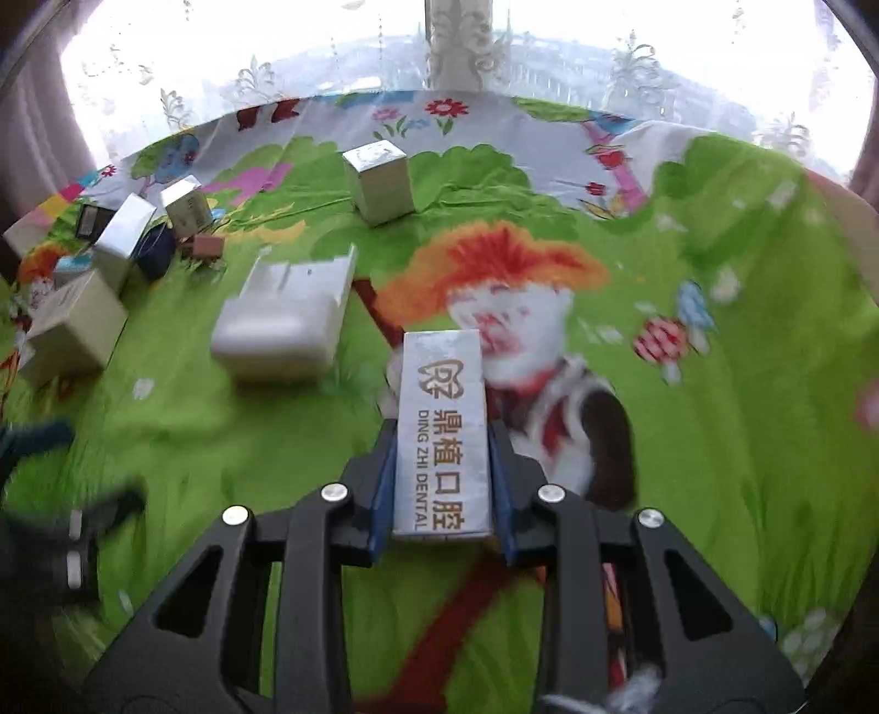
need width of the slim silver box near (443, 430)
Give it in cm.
Roughly 3.0 centimeters.

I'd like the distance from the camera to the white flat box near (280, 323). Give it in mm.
The depth is 132 millimeters.

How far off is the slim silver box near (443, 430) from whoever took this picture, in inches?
That's 4.3 inches.

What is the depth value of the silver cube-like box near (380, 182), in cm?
Maybe 19.3 centimeters.

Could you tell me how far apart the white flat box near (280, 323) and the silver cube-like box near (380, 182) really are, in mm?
~115 millimeters

